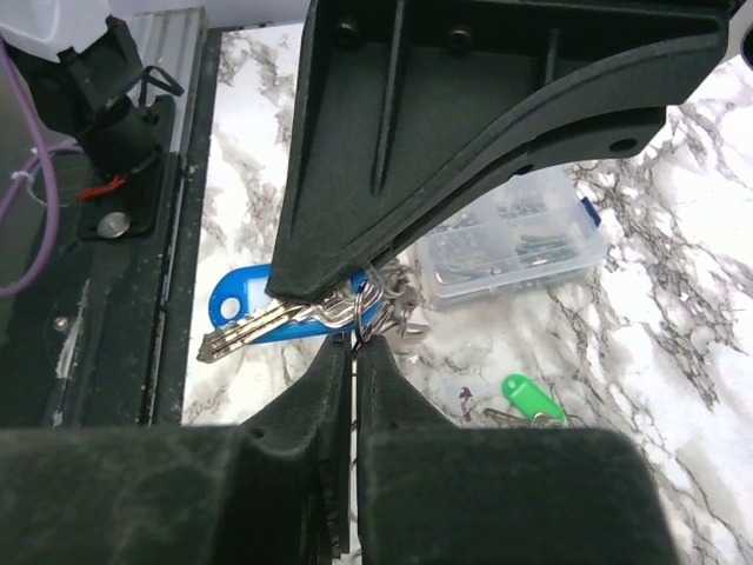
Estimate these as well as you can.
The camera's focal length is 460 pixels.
If a background remover erased everything farther away than the nearer of the blue-headed key at 247,317 and the green-tagged key at 521,391, would the blue-headed key at 247,317 survive? Format: JSON

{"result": "yes"}

Going sideways from the right border of the picture to the green-tagged key at 521,391, would the path cross the blue-headed key at 247,317's horizontal position? Format: JSON

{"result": "no"}

Which of the green-tagged key at 521,391 or the blue-headed key at 247,317 would a right-to-left scan of the image pass over second? Format: JSON

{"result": "the blue-headed key"}

